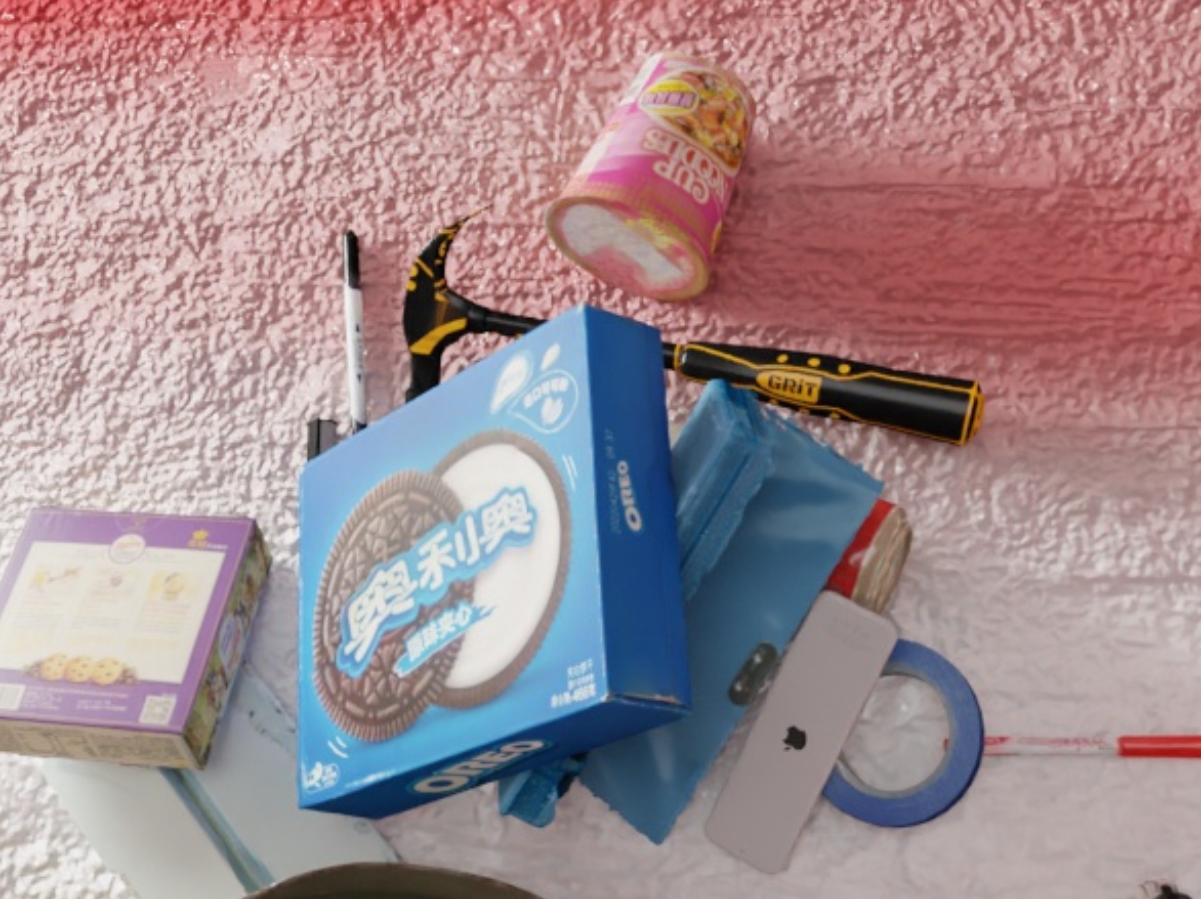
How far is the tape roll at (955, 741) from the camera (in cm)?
94.7
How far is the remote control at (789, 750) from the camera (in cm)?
94.4
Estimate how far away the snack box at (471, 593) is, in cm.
92.5
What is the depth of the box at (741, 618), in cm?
93.3
